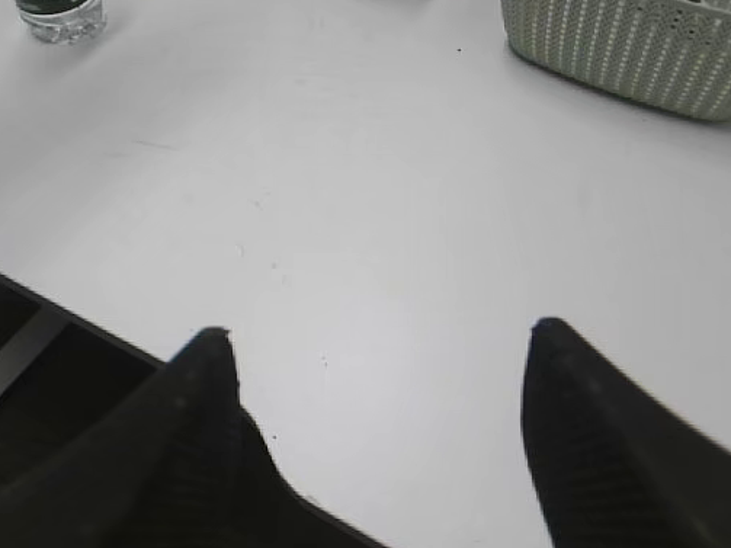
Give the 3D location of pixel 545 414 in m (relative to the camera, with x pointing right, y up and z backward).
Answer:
(0.027, -0.021, -0.109)

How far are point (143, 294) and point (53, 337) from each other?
91.2cm

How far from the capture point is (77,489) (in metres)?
0.08

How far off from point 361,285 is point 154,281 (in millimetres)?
116

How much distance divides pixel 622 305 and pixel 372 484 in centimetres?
16.4

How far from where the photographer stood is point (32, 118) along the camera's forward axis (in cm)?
48.9

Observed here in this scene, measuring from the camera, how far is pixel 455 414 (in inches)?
13.91

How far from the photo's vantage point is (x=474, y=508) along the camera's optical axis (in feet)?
1.08

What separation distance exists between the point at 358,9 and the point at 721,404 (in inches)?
15.00

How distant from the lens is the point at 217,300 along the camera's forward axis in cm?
39.8

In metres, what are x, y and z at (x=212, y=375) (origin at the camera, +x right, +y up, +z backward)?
(-0.022, -0.015, -0.106)

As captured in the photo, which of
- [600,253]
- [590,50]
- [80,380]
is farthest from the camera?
[80,380]

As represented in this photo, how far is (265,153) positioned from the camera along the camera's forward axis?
46.1cm

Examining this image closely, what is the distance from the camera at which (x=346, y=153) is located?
0.46 metres

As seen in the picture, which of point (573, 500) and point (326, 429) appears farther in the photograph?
point (326, 429)

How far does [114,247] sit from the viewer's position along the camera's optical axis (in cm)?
42.3

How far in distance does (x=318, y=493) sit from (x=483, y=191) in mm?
204

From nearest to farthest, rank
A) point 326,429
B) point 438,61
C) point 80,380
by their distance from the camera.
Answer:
point 326,429 < point 438,61 < point 80,380

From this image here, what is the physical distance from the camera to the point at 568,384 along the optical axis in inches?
3.86

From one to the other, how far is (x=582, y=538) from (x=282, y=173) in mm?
376

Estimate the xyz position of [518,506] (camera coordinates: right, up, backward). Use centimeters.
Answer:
(6.9, -10.4, -32.8)

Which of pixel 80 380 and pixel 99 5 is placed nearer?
pixel 99 5

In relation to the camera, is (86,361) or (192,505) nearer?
(192,505)
